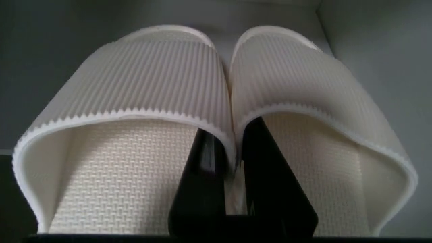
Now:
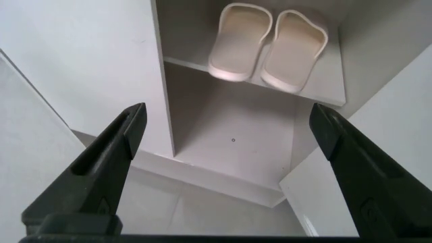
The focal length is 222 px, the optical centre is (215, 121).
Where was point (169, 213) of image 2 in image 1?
out of view
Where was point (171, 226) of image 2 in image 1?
out of view
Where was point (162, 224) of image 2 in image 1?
out of view
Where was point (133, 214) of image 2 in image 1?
out of view
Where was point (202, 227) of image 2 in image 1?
out of view
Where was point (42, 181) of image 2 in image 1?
out of view
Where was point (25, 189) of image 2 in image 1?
out of view
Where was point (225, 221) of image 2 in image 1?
out of view
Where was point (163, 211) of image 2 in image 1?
out of view
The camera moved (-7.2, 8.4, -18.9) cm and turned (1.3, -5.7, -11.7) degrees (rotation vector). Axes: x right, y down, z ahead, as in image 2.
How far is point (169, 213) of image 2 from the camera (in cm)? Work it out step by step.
In image 1: out of view, so can't triangulate
Depth: about 51.9 cm
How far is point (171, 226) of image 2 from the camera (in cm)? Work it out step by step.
In image 1: out of view, so can't triangulate
Depth: about 50.8 cm
